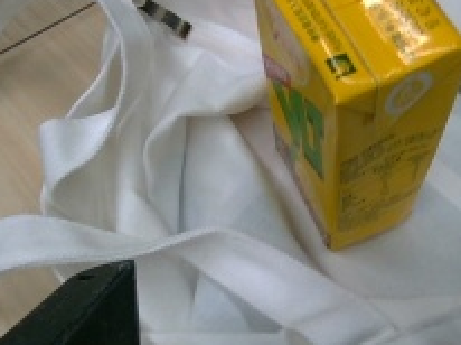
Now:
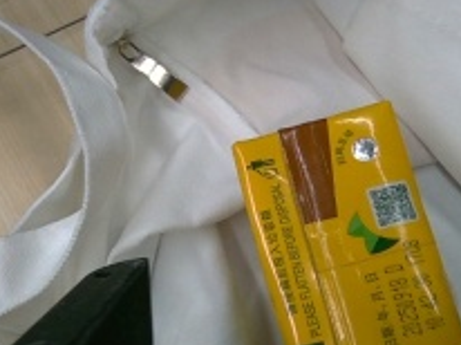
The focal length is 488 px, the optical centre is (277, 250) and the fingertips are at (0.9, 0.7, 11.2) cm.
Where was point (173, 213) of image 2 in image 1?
[197, 102]
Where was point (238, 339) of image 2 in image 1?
[269, 198]
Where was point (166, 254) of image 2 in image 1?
[195, 142]
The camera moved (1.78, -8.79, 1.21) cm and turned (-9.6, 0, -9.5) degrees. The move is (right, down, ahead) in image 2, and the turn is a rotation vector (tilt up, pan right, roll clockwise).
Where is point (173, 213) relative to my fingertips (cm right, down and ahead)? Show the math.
Match in image 1: (197, 102)
Lens distortion: small
Without the rotation = (197, 102) rotated by (9.6, 0, 9.5) degrees = (226, -5)
Disparity in y = -5 - 213 = -218 px
Pixels from centre = -5 - 250 = -255 px
Depth = (focal length * move down - pixels from centre * move ahead) / disparity = (488 * (-8.79) - (-255) * 1.21) / (-218) = (-4289.52 - (-308.55)) / (-218) = -3980.97 / (-218) = 18.3 cm
Right of the camera = (x - centre x) * depth / focal length = (173 - 277) * 18.3 / 488 = -3.9 cm
Down from the camera = (y - centre y) * depth / focal length = (213 - 250) * 18.3 / 488 = -1.4 cm
Offset = (right, down, depth) - fingertips = (-3.9, -1.4, 18.3) - (0.9, 0.7, 11.2) = (-4.8, -2.1, 7.1) cm
Between the fingers? no
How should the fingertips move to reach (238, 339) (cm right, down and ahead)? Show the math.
Match in image 1: (269, 198)
Lens distortion: small
Without the rotation = (269, 198) rotated by (9.6, 0, 9.5) degrees = (285, 113)
Disparity in y = 113 - 339 = -226 px
Pixels from centre = 113 - 250 = -137 px
Depth = (focal length * move down - pixels from centre * move ahead) / disparity = (488 * (-8.79) - (-137) * 1.21) / (-226) = (-4289.52 - (-165.77)) / (-226) = -4123.75 / (-226) = 18.2 cm
Right of the camera = (x - centre x) * depth / focal length = (238 - 277) * 18.2 / 488 = -1.5 cm
Down from the camera = (y - centre y) * depth / focal length = (339 - 250) * 18.2 / 488 = 3.3 cm
Offset = (right, down, depth) - fingertips = (-1.5, 3.3, 18.2) - (0.9, 0.7, 11.2) = (-2.4, 2.6, 7.0) cm
Between the fingers? no
